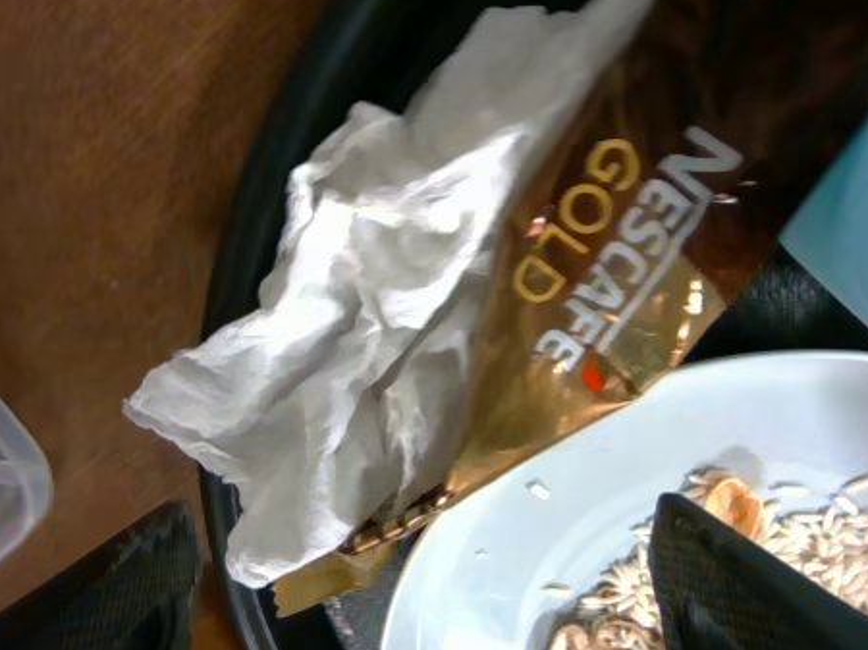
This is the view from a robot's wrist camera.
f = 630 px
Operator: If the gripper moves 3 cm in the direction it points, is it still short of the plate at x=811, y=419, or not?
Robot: Yes.
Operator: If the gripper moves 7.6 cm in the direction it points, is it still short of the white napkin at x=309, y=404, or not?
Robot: No.
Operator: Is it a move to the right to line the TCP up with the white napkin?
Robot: No.
